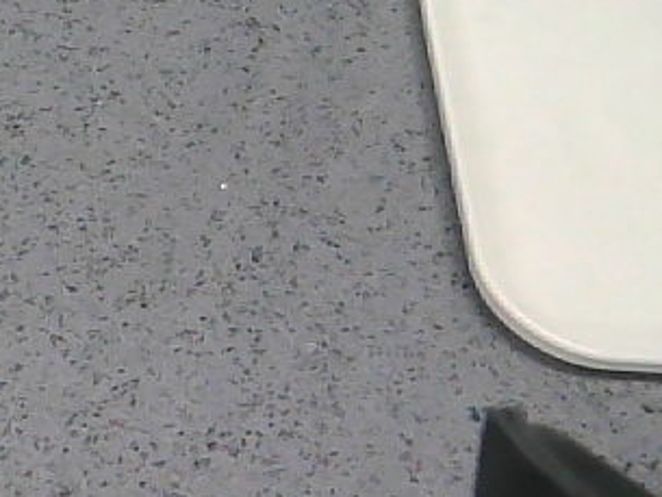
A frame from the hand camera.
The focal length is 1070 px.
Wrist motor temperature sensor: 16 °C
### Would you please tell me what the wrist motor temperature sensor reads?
The wrist motor temperature sensor reads 16 °C.

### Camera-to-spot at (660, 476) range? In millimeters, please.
298 mm

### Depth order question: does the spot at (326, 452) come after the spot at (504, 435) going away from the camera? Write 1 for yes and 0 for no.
1

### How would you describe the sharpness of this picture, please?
Somewhat soft and grainy

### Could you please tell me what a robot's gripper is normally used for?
It is normally used for grasping and holding objects.

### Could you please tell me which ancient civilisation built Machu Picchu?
Machu Picchu was built by the Inca civilisation.

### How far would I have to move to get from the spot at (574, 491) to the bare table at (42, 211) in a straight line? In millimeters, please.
233 mm

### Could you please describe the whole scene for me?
A grey surface covered in small dark speckles fills most of the view. A smooth, off-white object with a rounded corner and a raised rim lies on the right, partly out of frame. A blurry dark shape, probably part of the gripper, pokes in at the bottom right.

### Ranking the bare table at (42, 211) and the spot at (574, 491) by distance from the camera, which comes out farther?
the bare table at (42, 211)

